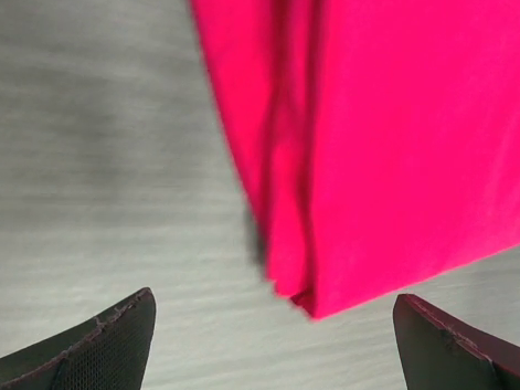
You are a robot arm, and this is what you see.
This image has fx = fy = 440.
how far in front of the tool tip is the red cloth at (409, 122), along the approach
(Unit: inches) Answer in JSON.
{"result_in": 4.1}

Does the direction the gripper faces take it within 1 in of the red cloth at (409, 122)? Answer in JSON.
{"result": false}

